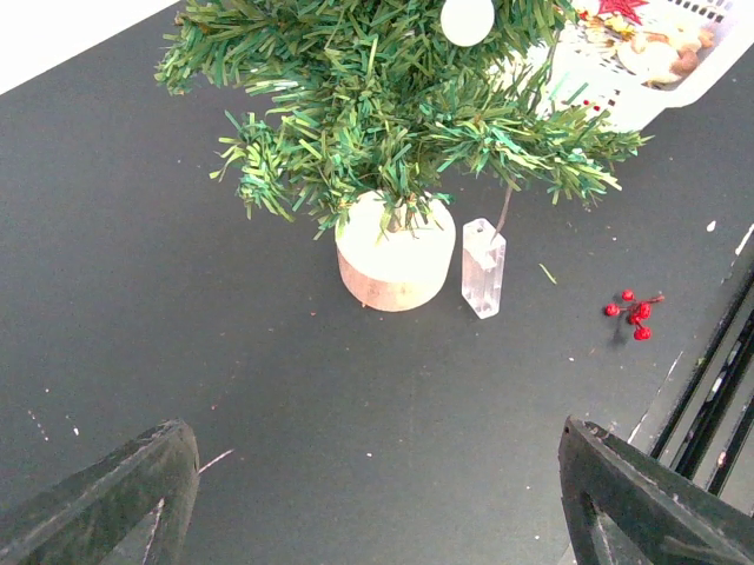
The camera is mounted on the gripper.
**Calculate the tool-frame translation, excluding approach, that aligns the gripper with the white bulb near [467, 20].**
right: 0.024 m, then up: 0.083 m

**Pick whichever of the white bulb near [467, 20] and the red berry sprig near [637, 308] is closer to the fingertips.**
the white bulb

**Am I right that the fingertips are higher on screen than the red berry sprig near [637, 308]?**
no

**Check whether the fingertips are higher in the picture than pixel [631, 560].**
yes

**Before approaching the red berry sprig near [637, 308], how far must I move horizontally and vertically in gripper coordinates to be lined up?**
right: 0.208 m, then down: 0.108 m

